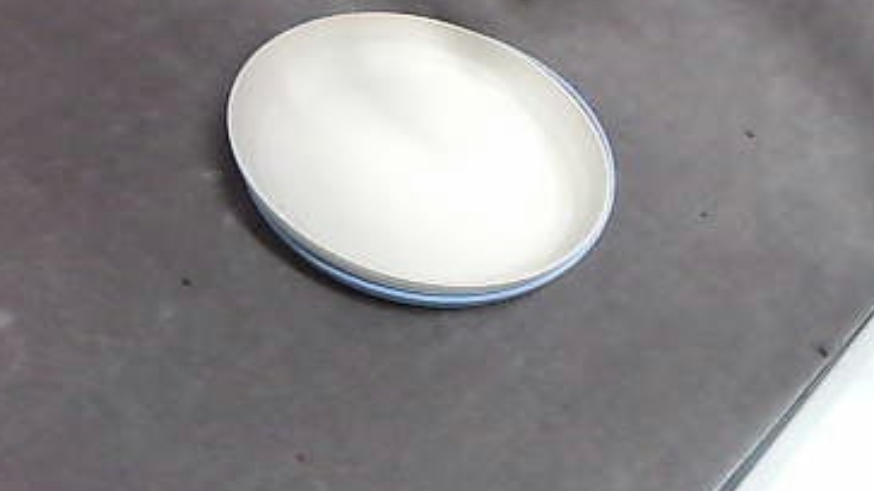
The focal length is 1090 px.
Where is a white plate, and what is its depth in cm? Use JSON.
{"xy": [405, 145], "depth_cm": 59.9}
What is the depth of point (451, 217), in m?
0.575
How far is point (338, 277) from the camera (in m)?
0.538
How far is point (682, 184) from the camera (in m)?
0.647
